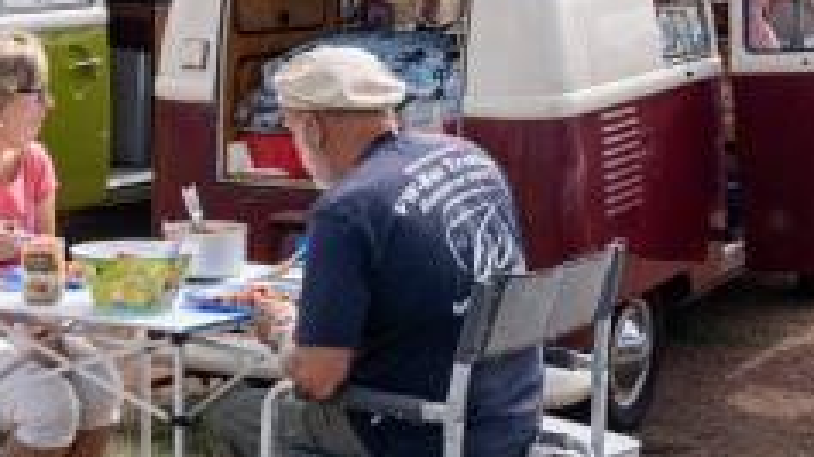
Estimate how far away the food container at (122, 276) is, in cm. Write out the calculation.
Edge pixels: (74, 262), (185, 262)
Physical span: about 24.2 cm
Span in the image = 185 - 74 = 111 px
Focal length: about 2180 px
Distance = focal length * physical span / span in the image = 2180 * 24.2 / 111 = 475.3 cm
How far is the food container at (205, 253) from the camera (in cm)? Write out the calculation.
Edge pixels: (164, 234), (247, 234)
Physical span: about 19.9 cm
Span in the image = 247 - 164 = 83 px
Distance = focal length * physical span / span in the image = 2180 * 19.9 / 83 = 522.7 cm
